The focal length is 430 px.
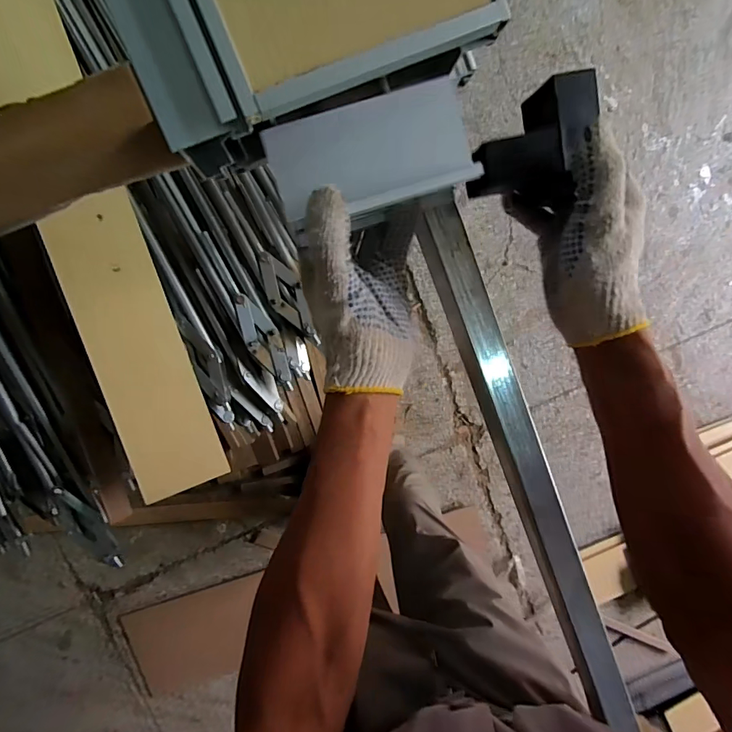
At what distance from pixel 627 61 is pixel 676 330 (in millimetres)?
814

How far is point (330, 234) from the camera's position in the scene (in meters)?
0.26

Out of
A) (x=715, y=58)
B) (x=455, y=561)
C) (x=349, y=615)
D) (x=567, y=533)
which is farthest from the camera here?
(x=715, y=58)

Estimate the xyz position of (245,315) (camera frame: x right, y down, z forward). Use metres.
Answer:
(-0.235, -0.098, 0.848)

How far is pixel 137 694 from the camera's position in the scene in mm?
1358

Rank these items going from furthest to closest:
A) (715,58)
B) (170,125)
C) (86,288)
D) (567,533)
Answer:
(715,58)
(86,288)
(567,533)
(170,125)

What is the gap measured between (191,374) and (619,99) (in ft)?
4.62

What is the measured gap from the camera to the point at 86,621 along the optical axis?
1334 millimetres

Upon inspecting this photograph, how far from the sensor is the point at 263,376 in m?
0.90

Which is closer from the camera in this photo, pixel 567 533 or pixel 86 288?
pixel 567 533

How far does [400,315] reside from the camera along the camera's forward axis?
0.33 meters

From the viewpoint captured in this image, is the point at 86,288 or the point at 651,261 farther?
the point at 651,261

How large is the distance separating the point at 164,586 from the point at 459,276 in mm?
1419

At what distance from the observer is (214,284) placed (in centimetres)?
85.5

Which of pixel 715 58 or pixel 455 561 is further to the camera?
pixel 715 58

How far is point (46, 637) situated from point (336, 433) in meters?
1.62

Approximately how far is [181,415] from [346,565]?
1.938 ft

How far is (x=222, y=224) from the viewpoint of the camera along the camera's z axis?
0.86 m

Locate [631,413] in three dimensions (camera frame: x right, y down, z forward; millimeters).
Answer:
(192, 35, 313)

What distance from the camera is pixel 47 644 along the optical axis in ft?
4.42

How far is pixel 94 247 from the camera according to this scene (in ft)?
2.49

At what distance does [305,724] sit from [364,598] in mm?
80

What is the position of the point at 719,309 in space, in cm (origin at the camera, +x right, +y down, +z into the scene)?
(113.7, -18.2, 139.4)
